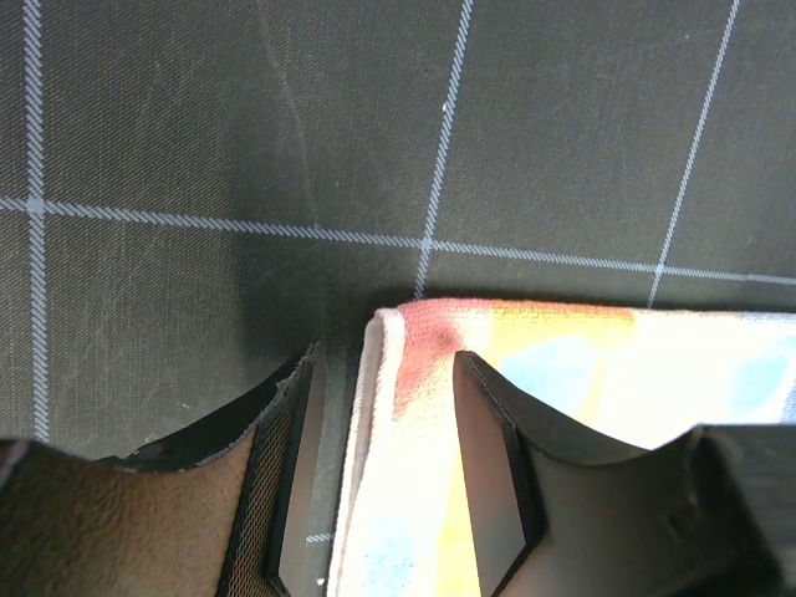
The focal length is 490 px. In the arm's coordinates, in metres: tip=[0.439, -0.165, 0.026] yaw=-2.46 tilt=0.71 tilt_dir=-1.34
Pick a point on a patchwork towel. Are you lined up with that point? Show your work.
Patchwork towel: pixel (642, 376)
Going straight down, the gripper lands at: (388, 360)
Offset right in the image ≈ 0.112 m
Offset up in the image ≈ -0.024 m
Image right, in the arm's axes = (cos(yaw), sin(yaw)) = (cos(-2.46), sin(-2.46)) = (-0.777, -0.630)
Image up, in the arm's axes = (-sin(yaw), cos(yaw)) = (0.630, -0.777)
Move = offset right * image right + offset up * image up = 0.112 * (-0.777, -0.630) + (-0.024) * (0.630, -0.777) = (-0.102, -0.052) m
New position = tip + move = (0.439, -0.165) + (-0.102, -0.052) = (0.337, -0.217) m
Length of the move = sqrt((-0.102)^2 + (-0.052)^2) = 0.114 m
Lined up (within 0.02 m)? 0.114 >= 0.02, so no
